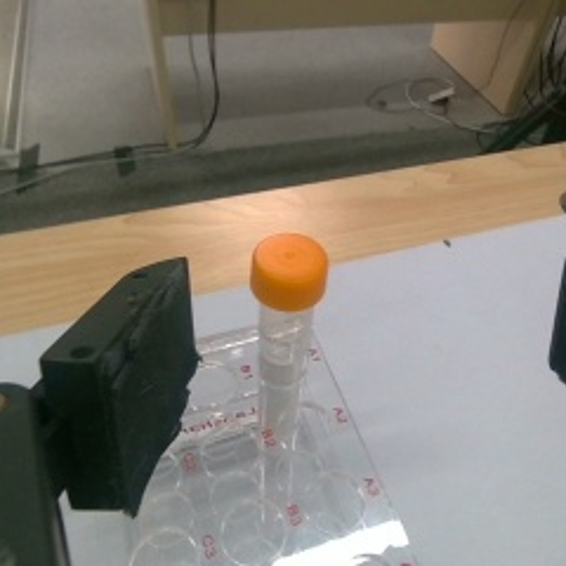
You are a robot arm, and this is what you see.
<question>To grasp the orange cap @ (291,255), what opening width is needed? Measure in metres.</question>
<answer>Approx. 0.02 metres.</answer>
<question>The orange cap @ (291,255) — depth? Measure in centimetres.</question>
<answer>Approx. 14 centimetres.</answer>
